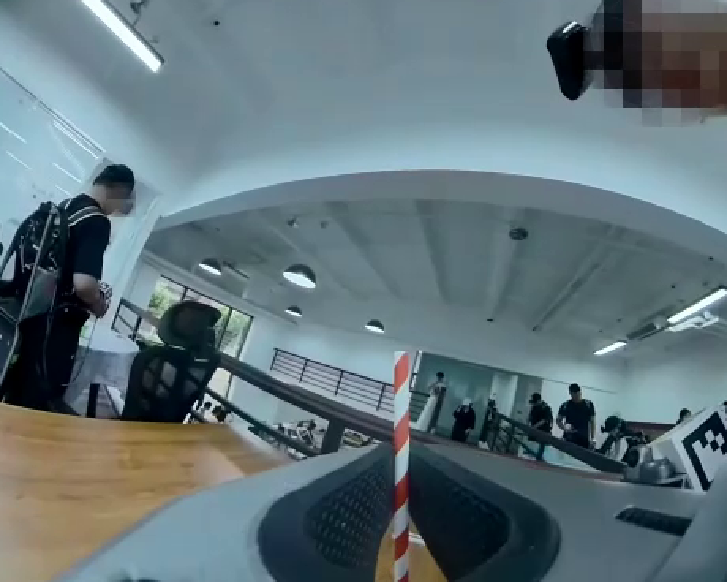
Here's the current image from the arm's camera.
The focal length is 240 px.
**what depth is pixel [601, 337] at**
Approx. 13.7 feet

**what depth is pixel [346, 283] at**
Approx. 23.4 feet

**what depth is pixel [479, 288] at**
Approx. 16.3 feet

